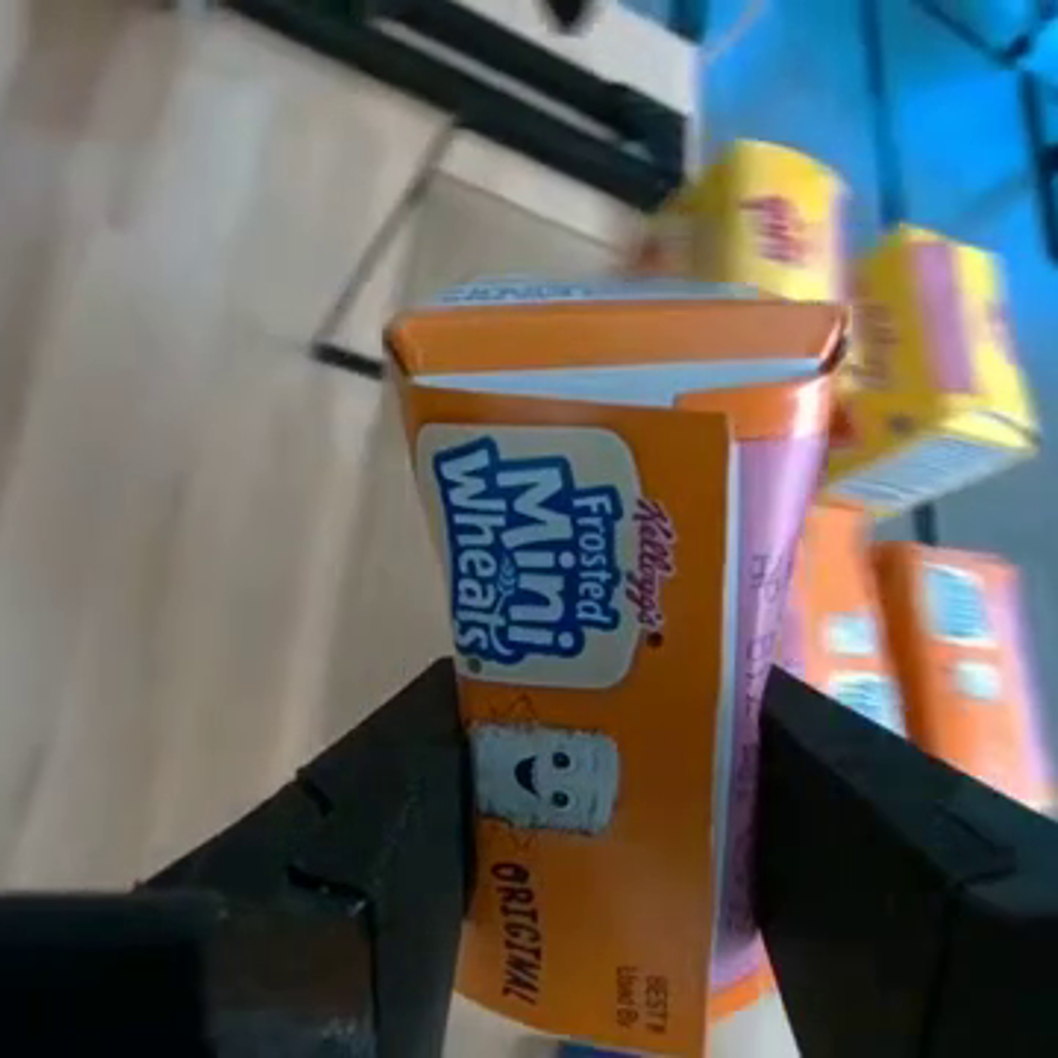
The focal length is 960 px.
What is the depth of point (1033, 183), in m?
2.881
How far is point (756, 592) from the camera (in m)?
0.082
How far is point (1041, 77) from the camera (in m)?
3.125
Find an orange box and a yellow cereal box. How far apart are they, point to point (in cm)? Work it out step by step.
Orange box: pixel (947, 589), depth ≈ 24.6 cm
Yellow cereal box: pixel (933, 415), depth ≈ 27.9 cm
Difference in the image plane ≈ 5.0 cm
Depth difference = 27.9 − 24.6 = 3.3 cm
Distance = √(difference in the image plane² + depth difference²) = √(5.0² + 3.3²) = 6.0 cm
